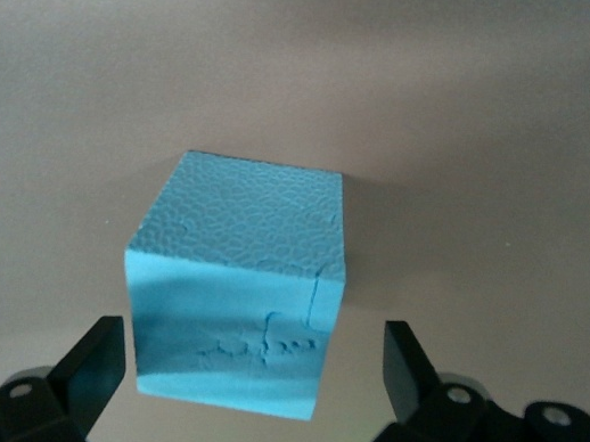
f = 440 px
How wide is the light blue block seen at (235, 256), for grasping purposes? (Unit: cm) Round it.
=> around 6 centimeters
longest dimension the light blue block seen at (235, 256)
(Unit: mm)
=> around 82 millimeters
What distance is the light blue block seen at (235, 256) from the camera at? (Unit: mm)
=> around 120 millimeters
